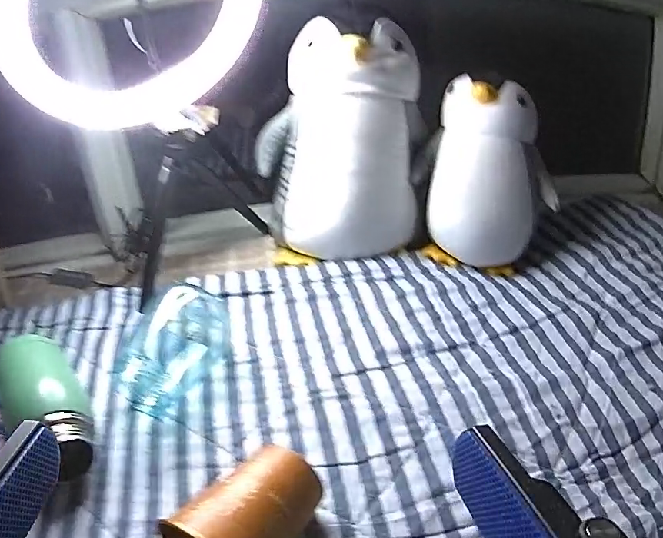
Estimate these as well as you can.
The camera's distance to pixel (588,325) comes out to 422 mm.
Behind the brown cup at (244,536), at a greater camera distance, sits the green bottle at (40,394), by 81 mm.
From the viewpoint of this photo, pixel (429,443) is 341 mm away.
A string stretched from the green bottle at (40,394) to the brown cup at (244,536) would measure 199 mm.
The photo places the striped bed at (521,372) at a depth of 391 mm.
Pixel (32,373) sits 316 mm from the camera.
The distance from the camera to pixel (623,47) minus the distance to pixel (78,312) comes out to 150 mm.
